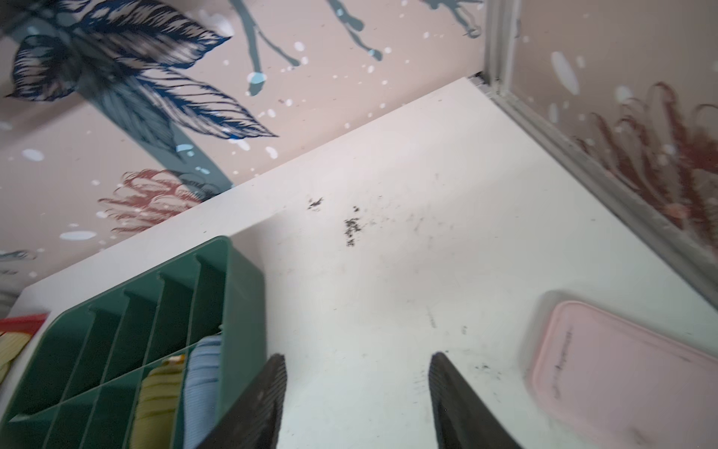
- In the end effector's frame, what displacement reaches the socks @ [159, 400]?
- left: 0.196 m, then down: 0.176 m, then forward: 0.089 m
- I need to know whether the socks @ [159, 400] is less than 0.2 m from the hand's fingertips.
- no
